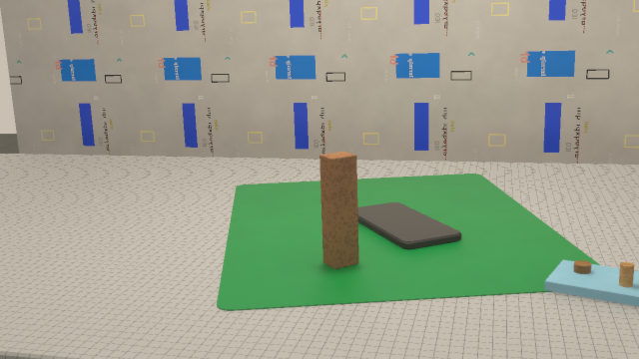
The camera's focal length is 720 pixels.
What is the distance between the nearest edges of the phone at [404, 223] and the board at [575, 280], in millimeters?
111 mm
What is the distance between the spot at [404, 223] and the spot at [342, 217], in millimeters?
129 mm
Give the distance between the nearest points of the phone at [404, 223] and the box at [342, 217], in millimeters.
57 mm
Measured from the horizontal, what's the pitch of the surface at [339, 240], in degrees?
90°
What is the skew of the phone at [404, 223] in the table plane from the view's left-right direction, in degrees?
68°
